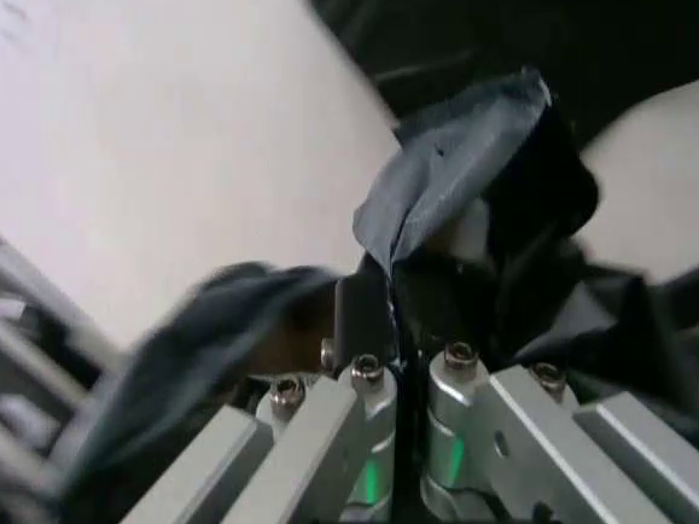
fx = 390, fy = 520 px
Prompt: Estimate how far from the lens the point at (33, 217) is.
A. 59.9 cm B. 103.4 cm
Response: A

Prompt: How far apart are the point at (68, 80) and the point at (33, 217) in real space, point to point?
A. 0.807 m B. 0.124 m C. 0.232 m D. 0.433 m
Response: C

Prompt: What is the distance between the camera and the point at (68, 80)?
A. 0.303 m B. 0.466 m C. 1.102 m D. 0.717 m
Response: B

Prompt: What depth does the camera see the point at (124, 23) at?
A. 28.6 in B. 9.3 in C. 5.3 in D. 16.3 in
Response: D

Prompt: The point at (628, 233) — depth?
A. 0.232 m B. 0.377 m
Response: B

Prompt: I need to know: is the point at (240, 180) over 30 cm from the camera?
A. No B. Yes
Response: B

